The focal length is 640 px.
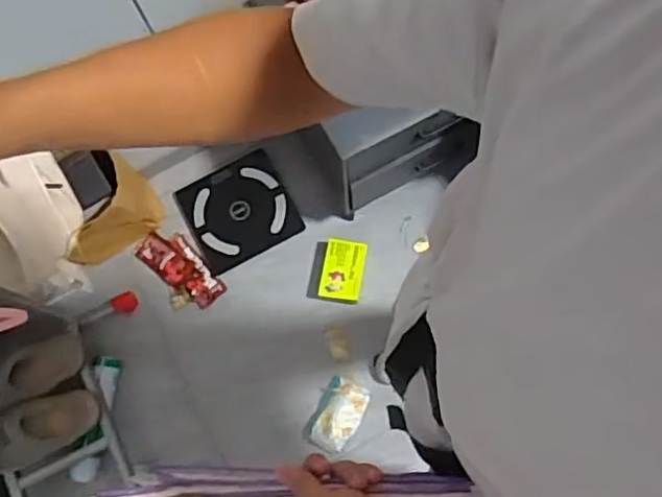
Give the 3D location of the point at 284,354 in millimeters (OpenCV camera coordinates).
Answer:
(-117, 267, 1622)

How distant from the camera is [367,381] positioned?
1585 millimetres

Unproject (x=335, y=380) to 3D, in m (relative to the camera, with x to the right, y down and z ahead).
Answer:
(0.012, 0.327, 1.593)

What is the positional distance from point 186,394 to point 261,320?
0.258m

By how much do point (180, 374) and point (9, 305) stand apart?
0.426 meters

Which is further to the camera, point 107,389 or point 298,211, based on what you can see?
point 298,211

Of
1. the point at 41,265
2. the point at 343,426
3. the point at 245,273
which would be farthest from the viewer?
the point at 245,273

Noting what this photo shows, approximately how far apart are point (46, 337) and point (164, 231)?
0.401 m

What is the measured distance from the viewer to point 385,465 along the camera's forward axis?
1570mm

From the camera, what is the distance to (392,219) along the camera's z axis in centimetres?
169.8

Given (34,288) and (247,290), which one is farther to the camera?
(247,290)

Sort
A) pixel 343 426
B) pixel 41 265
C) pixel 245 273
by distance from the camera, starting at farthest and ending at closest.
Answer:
pixel 245 273
pixel 343 426
pixel 41 265

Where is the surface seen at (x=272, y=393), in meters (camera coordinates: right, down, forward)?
(-0.146, 0.358, 1.590)

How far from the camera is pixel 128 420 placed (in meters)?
1.526

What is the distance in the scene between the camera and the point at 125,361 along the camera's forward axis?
157.0cm

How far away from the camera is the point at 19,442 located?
4.718ft

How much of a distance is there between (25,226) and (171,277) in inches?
17.07

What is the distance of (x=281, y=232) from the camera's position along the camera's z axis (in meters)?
1.711

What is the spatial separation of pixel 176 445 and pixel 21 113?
50.77 inches

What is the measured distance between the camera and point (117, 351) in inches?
61.81

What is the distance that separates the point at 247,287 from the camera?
5.479ft

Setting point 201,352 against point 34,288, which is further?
point 201,352

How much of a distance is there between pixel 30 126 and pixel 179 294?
1.323 metres
